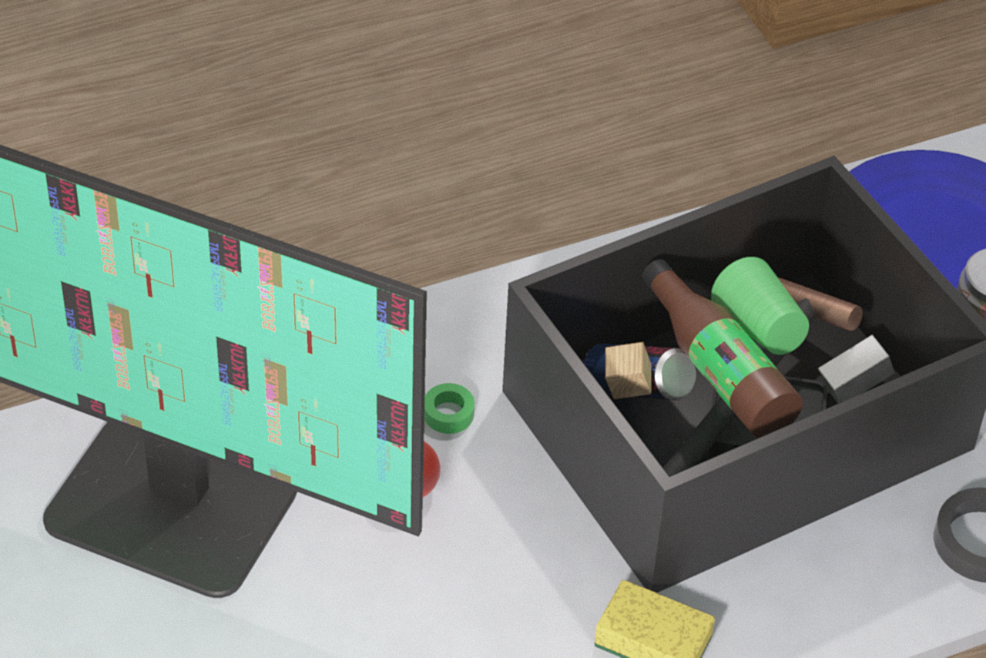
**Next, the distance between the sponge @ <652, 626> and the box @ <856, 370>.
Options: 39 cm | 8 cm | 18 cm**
39 cm

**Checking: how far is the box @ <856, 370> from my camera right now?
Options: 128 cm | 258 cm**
258 cm

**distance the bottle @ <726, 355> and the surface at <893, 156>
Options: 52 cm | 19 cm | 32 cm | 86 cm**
52 cm

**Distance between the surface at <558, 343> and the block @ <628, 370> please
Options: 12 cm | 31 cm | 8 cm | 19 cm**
8 cm

